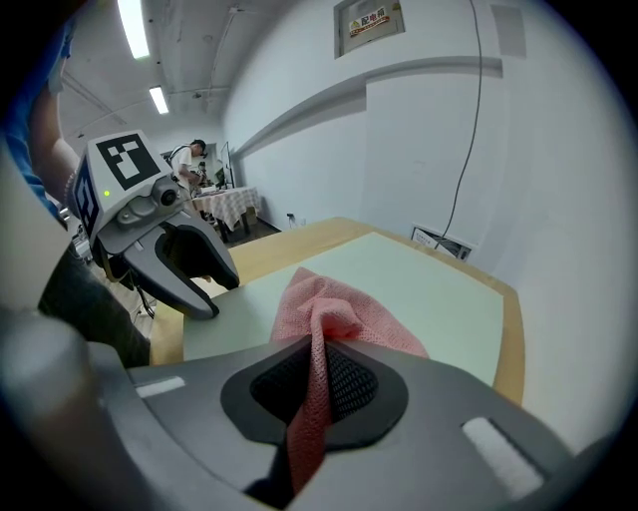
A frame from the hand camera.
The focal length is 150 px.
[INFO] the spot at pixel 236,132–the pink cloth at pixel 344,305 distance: 352.3 centimeters
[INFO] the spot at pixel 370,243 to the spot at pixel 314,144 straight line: 127.9 centimeters
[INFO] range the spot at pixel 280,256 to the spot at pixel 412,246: 34.3 centimeters
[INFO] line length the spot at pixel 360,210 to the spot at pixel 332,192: 37.3 centimeters
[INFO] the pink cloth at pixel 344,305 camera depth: 11.4 centimeters
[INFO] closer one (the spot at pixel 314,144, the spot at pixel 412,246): the spot at pixel 412,246
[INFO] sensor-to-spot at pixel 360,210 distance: 90.7 centimeters
